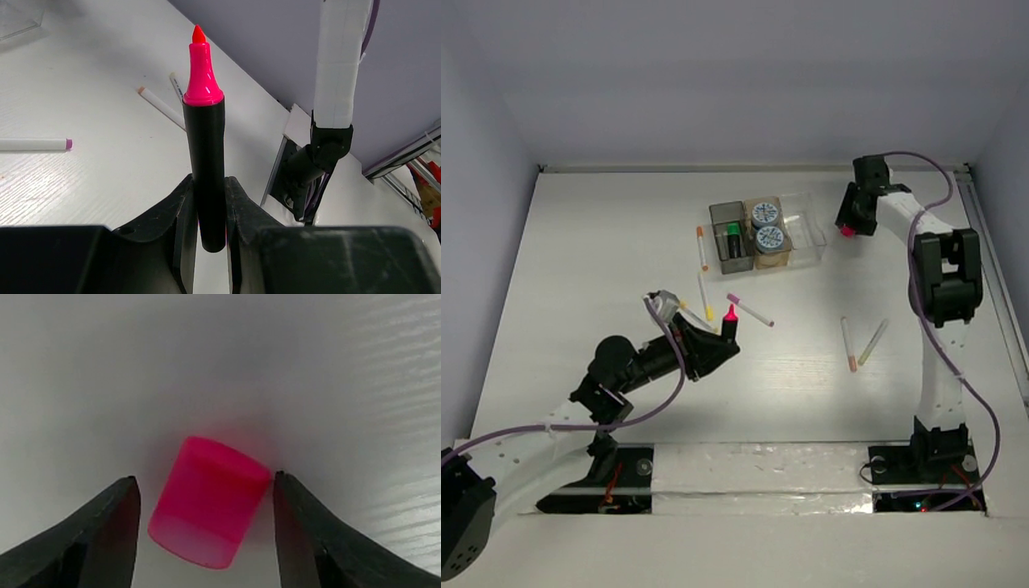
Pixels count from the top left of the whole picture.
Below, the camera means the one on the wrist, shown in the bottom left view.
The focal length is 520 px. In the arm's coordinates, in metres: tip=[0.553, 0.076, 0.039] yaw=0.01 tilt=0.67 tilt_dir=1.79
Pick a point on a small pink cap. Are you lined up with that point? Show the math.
Small pink cap: at (208, 500)
Where the gripper would land if lowered straight down: (205, 486)
Gap right in the image: about 0.001 m
Gap up in the image: about -0.004 m
Image right, in the arm's axes = (cos(yaw), sin(yaw)) = (cos(0.01), sin(0.01)) = (1.000, 0.010)
Image up, in the arm's axes = (-sin(yaw), cos(yaw)) = (-0.010, 1.000)
Move = gap right * image right + gap up * image up = 0.001 * (1.000, 0.010) + (-0.004) * (-0.010, 1.000) = (0.001, -0.004) m
Target = tip + move = (0.553, 0.076) + (0.001, -0.004) = (0.554, 0.072) m
Distance to move = sqrt(0.001^2 + (-0.004)^2) = 0.004 m
Lined up (within 0.02 m)? 0.004 < 0.02, so yes
